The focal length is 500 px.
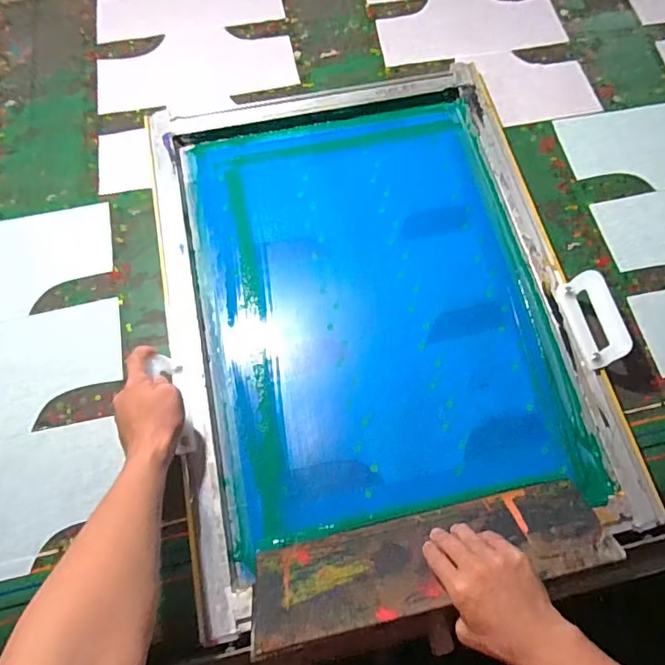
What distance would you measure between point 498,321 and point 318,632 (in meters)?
0.440

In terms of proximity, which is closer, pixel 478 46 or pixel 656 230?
pixel 656 230

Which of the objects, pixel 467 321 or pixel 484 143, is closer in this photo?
pixel 467 321

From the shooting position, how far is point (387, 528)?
548 mm

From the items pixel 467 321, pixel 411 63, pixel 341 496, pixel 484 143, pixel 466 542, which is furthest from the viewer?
pixel 411 63

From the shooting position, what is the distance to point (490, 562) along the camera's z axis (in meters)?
0.434

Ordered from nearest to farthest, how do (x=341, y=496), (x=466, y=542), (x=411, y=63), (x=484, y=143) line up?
1. (x=466, y=542)
2. (x=341, y=496)
3. (x=484, y=143)
4. (x=411, y=63)

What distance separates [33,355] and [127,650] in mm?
482

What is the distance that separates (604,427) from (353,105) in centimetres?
63.9

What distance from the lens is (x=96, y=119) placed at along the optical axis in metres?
0.891

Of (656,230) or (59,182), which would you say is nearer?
(656,230)

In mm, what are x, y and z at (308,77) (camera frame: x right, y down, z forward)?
(-37, -434, 893)

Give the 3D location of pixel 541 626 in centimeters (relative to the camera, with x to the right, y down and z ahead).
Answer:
(18.0, 25.4, 39.4)

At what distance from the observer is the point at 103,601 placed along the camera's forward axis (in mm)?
356

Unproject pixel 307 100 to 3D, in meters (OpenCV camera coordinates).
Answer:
(-0.038, -0.387, 0.872)

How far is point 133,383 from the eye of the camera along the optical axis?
564 millimetres

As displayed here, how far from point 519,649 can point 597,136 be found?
2.520ft

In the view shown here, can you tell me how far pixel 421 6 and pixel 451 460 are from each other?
846 mm

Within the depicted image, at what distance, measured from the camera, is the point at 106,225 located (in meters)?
0.789

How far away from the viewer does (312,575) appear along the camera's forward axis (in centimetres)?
51.7

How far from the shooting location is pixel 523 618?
1.320 feet

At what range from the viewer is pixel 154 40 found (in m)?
0.964

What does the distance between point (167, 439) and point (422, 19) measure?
866 mm
